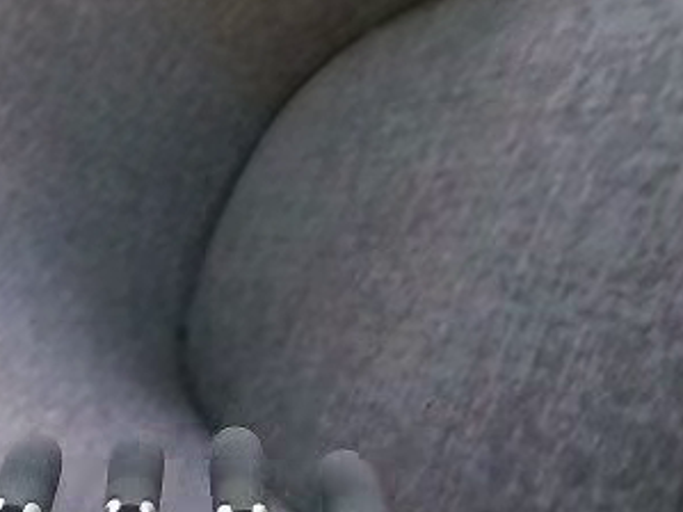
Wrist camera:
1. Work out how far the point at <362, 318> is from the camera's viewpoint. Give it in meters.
0.484
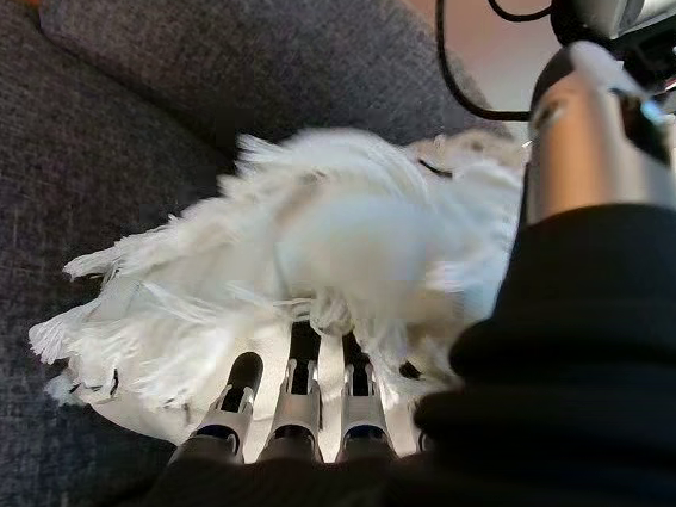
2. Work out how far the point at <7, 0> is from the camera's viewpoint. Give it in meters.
0.308
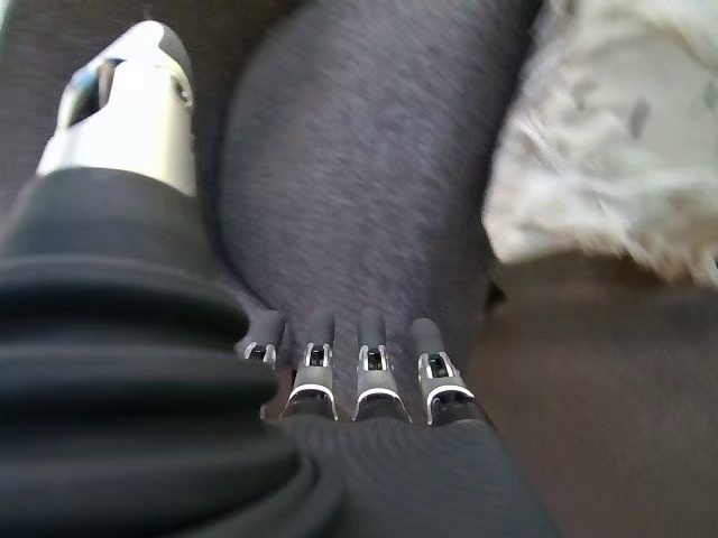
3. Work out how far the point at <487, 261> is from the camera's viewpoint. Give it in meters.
0.299
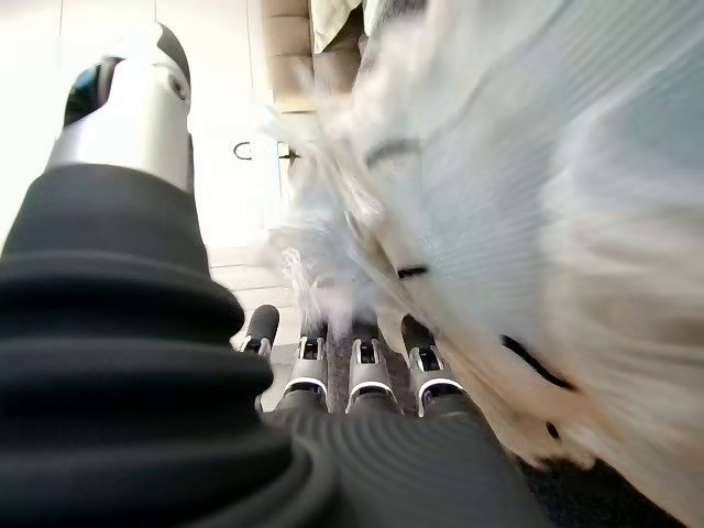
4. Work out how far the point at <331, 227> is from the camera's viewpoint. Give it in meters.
0.138
